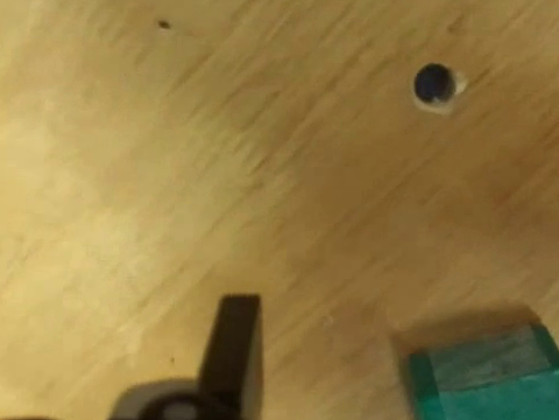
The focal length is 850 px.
Input: Distance of the spot at [99, 267] from the lens (centimetres)? Answer in a sentence.
Output: From the viewpoint of this photo, the spot at [99, 267] is 20.7 cm away.
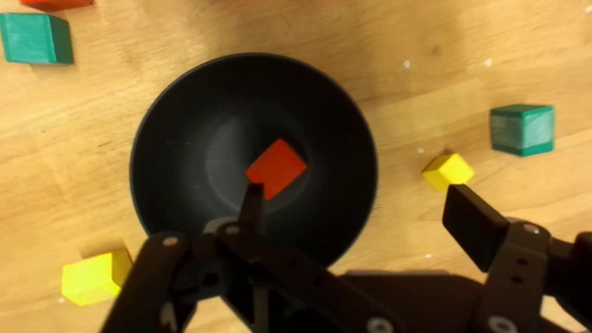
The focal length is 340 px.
Input: Distance of the spot at [94, 127] from the lens (centimetres)? Answer in a sentence.
Output: From the viewpoint of this photo, the spot at [94, 127] is 27.9 cm away.
